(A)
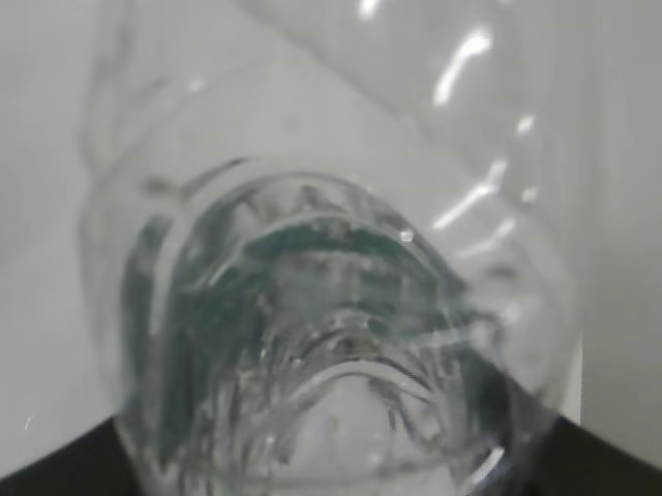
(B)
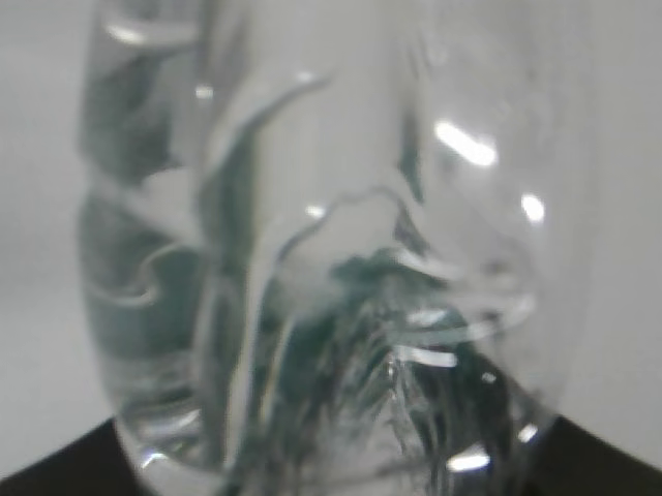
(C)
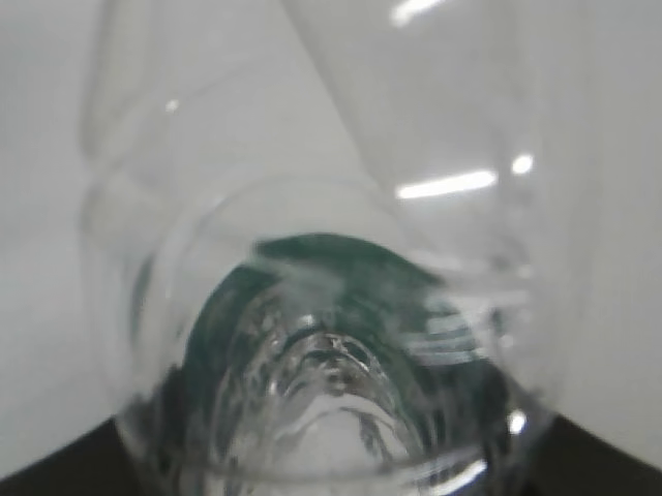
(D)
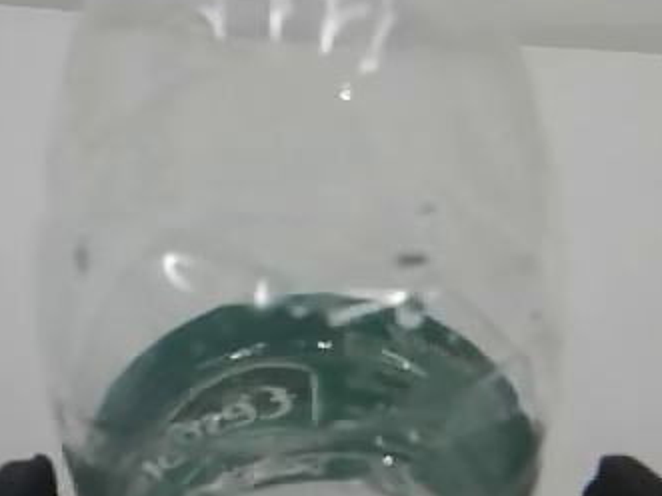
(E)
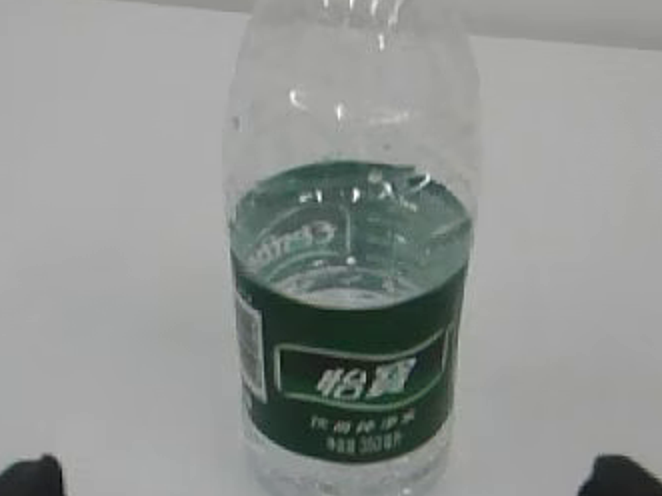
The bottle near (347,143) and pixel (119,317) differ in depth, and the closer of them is the bottle near (347,143).
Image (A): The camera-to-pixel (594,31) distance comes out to 39.1 cm.
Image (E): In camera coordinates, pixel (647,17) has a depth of 49.6 cm.
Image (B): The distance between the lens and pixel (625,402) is 33.5 cm.
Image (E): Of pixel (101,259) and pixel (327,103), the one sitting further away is pixel (101,259).
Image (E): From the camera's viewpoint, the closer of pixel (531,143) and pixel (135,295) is pixel (135,295).
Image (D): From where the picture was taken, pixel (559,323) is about 26.5 cm away.
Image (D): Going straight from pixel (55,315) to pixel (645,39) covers 25.9 cm.
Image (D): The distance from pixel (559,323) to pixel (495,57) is 15.4 cm.
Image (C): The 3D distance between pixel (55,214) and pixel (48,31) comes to 13.4 cm.
